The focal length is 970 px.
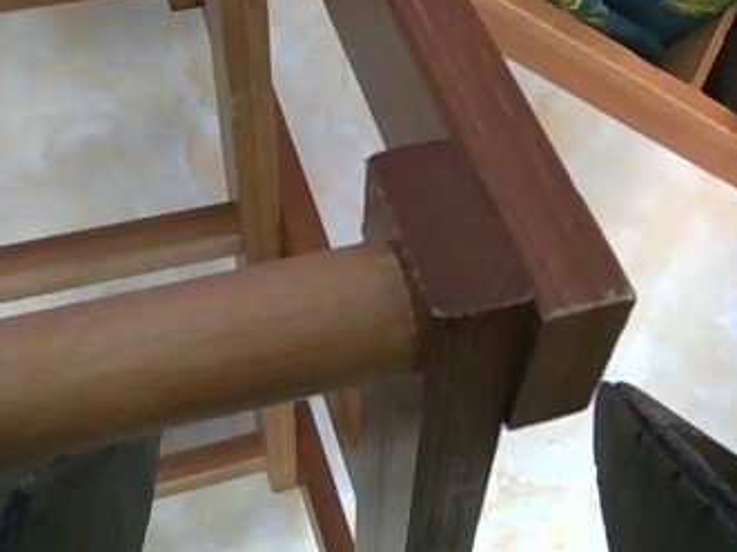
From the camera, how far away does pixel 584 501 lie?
0.347 meters

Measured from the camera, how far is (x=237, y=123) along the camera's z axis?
0.188m

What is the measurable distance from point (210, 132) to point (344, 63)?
4.9cm

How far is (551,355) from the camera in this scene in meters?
0.080

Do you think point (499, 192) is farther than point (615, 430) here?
No

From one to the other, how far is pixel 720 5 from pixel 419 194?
232 mm

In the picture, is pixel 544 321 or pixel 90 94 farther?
pixel 90 94

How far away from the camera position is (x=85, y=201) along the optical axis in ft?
0.980

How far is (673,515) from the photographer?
0.351 ft

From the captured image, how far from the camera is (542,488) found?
34.3cm

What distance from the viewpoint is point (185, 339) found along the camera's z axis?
80 millimetres

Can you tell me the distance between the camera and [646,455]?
11.7 centimetres

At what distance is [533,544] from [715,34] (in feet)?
0.601

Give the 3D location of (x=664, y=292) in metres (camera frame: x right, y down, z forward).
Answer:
(0.107, 0.006, 0.346)

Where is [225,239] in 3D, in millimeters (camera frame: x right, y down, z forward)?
(-33, -9, 225)

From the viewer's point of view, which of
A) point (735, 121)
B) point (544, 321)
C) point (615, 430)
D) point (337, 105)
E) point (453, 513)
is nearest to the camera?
point (544, 321)

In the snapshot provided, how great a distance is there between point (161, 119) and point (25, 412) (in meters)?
0.233

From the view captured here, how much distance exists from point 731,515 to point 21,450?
0.214ft

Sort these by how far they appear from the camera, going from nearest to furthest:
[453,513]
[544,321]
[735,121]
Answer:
[544,321] < [453,513] < [735,121]

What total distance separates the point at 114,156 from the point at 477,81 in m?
0.227

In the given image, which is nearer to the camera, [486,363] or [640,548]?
[486,363]

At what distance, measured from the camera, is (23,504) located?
3.68 inches

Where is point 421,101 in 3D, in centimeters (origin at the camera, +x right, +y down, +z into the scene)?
(0.5, -1.7, 9.2)
